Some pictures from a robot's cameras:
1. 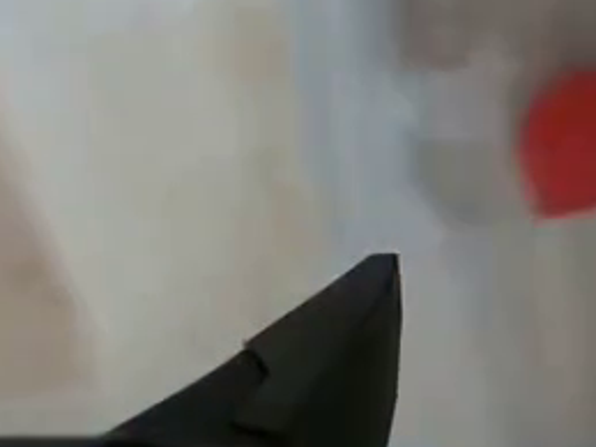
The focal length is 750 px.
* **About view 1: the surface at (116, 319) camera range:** 22 cm
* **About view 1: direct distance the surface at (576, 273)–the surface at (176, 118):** 11 cm
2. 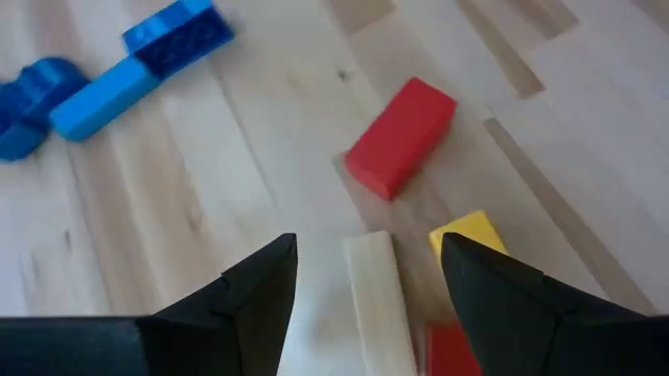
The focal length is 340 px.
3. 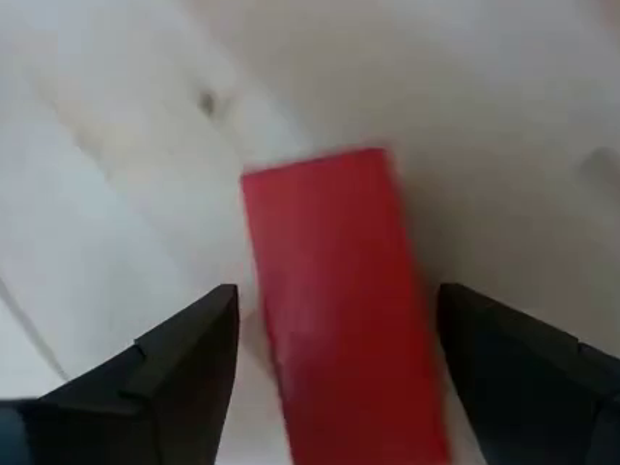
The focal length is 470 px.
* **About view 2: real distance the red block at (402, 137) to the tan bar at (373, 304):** 9 cm
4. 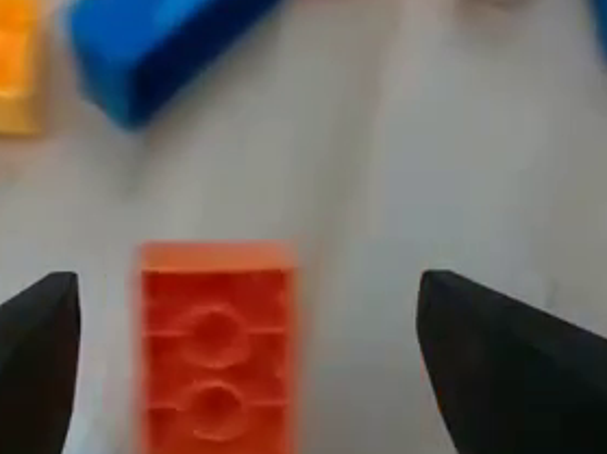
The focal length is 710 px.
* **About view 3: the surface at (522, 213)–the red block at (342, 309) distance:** 5 cm
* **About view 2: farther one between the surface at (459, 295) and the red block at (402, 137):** the red block at (402, 137)
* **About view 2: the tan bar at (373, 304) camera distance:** 18 cm
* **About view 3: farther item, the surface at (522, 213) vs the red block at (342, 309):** the surface at (522, 213)
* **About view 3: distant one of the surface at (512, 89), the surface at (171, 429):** the surface at (512, 89)
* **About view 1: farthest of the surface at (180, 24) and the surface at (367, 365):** the surface at (180, 24)
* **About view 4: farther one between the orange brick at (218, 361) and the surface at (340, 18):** the surface at (340, 18)
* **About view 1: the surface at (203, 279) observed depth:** 21 cm
